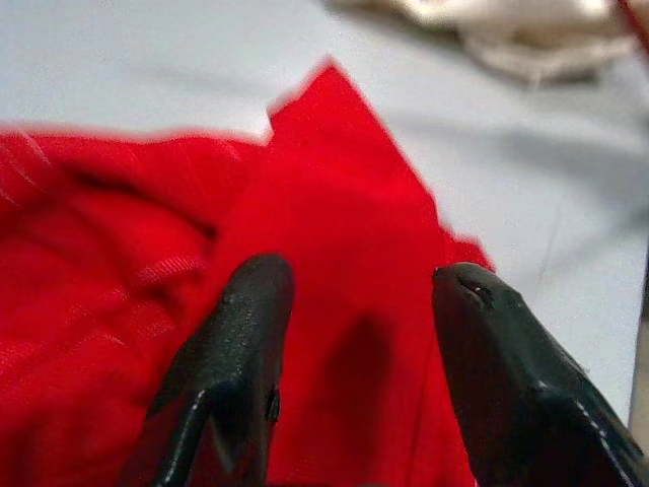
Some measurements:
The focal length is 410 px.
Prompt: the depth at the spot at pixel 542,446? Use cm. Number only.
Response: 6

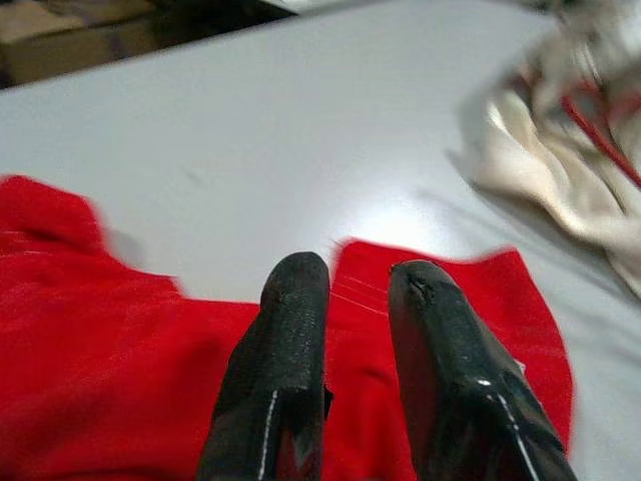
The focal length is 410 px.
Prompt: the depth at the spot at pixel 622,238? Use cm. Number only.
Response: 27

